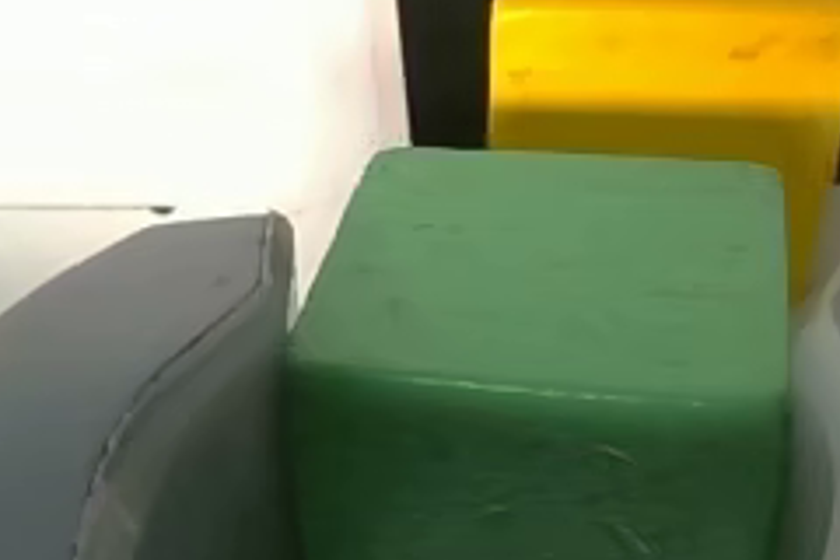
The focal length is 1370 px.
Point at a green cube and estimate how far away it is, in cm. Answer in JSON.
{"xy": [537, 358], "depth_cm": 10.6}
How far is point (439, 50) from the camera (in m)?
0.247
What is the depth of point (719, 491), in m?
0.103
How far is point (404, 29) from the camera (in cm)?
24.6
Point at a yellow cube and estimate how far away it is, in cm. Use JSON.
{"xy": [670, 22], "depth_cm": 15.1}
